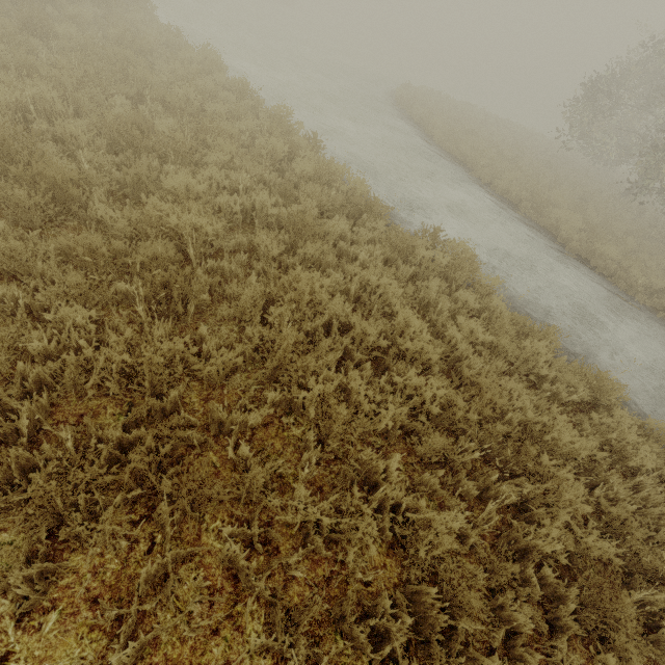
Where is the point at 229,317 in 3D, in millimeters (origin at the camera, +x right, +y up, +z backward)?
(-1287, 188, -4141)

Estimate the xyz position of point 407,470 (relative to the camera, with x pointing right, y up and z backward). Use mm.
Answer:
(814, -1487, -3592)

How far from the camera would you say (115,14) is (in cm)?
1028

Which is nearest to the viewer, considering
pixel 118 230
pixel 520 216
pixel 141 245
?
pixel 141 245

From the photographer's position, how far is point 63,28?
7523mm

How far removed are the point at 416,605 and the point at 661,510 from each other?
142 inches

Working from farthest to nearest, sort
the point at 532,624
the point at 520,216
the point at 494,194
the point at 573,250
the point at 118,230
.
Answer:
1. the point at 494,194
2. the point at 520,216
3. the point at 573,250
4. the point at 118,230
5. the point at 532,624

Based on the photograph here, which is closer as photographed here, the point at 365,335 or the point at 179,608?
the point at 179,608

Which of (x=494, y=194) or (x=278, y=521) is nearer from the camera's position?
(x=278, y=521)

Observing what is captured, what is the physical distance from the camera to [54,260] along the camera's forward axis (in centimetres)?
349

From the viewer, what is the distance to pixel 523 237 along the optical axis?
10570 mm

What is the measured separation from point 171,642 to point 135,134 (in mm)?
6422

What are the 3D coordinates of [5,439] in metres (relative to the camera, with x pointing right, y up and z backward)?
(-2.56, -0.84, -2.61)

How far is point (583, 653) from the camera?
2.95 meters

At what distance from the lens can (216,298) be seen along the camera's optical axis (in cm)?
434

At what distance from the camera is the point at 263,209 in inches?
223

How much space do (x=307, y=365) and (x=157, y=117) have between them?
6451 mm

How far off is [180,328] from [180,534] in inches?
83.7

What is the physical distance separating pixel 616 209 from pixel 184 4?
88.3 ft

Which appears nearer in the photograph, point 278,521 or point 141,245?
point 278,521

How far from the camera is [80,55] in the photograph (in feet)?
22.4

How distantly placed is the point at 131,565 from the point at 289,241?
14.5 ft

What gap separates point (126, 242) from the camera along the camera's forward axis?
4.38 metres
